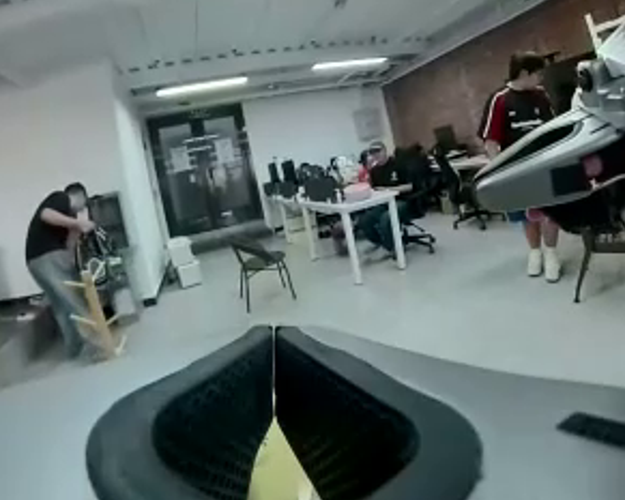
Q1. Please give distance of the bent-over person at pixel 59,258 from the spot at 473,54. Answer in a sentence.
A1. The bent-over person at pixel 59,258 and the spot at 473,54 sit about 5.61 m from each other.

Q2. Please give distance of the spot at 495,20 from the spot at 233,127. Answer in a sentence.
A2. The spot at 495,20 and the spot at 233,127 sit about 4.33 m from each other.

Q3. Please give distance of the spot at 132,24 from the spot at 267,31. Answer in a sentence.
A3. The spot at 132,24 and the spot at 267,31 sit about 1.62 m from each other.

Q4. Please give distance of the spot at 445,164 from the spot at 555,166. Answer in a sentence.
A4. The spot at 445,164 and the spot at 555,166 sit about 4.25 m from each other.

Q5. Could you check if the bent-over person at pixel 59,258 is closer to the camera than 1.5 m?
A5. No

Q6. Distance of the spot at 473,54 from the lens? Answer in a sentence.
A6. By my estimate, the spot at 473,54 is 4.06 m from the camera.

Q7. Estimate the distance from the camera to the spot at 495,20. Answer in a sentence.
A7. The camera is separated from the spot at 495,20 by 3.41 m.

